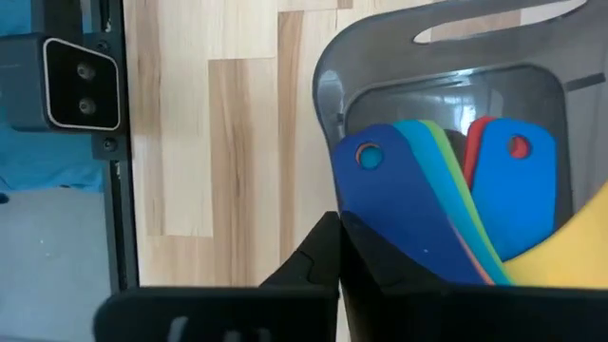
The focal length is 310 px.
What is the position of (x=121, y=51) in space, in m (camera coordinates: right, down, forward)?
(-0.114, -0.074, 0.188)

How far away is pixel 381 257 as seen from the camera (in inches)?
2.77

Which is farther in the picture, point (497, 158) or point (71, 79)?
point (71, 79)

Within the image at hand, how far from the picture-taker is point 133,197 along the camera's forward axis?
0.202 metres

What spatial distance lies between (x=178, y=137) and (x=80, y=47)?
67 mm

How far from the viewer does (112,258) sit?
0.206 m

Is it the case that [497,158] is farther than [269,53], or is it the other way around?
[269,53]

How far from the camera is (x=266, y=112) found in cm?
18.6

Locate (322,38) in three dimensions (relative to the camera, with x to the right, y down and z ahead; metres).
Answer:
(0.009, -0.077, 0.178)

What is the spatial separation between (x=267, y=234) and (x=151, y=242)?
0.260 feet

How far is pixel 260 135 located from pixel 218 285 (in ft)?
0.331

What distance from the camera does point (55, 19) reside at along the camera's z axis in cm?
16.6

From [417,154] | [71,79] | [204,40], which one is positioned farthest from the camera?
[204,40]

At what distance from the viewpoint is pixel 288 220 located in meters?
0.190

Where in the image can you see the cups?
(446, 204)

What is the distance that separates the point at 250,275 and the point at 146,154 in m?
0.102

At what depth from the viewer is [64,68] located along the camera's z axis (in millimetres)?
151

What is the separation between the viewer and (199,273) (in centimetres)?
20.0
